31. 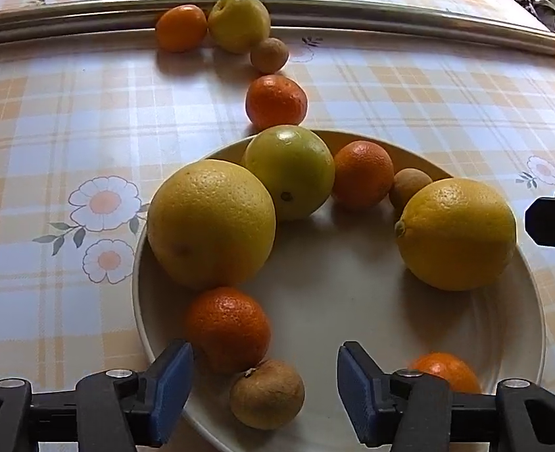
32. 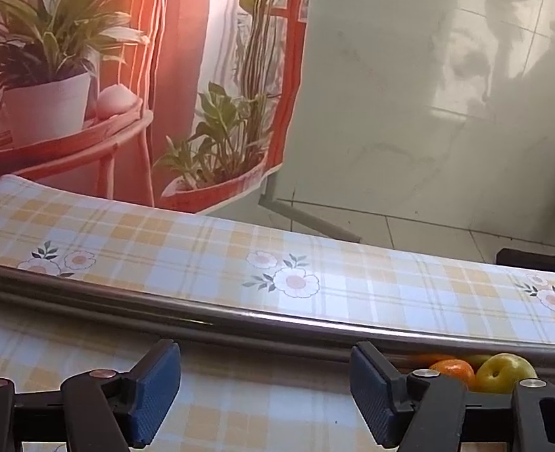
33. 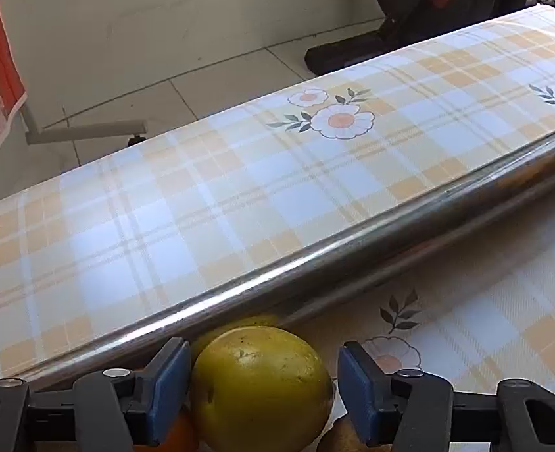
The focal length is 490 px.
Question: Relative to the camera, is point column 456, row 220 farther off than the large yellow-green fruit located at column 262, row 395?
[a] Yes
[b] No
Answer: a

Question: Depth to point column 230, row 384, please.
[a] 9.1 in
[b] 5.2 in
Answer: b

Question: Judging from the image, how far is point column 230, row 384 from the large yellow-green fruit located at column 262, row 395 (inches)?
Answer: 0.4 in

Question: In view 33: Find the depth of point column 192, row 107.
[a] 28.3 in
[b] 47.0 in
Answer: b

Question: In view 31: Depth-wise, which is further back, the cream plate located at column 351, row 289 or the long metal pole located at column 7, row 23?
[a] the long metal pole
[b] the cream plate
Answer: a

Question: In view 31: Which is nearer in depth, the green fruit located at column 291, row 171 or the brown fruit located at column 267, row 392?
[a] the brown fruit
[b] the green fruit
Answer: a

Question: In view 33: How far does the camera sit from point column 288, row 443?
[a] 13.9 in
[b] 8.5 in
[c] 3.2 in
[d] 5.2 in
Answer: d

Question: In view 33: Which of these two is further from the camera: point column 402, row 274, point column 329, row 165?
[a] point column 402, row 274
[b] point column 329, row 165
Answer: b

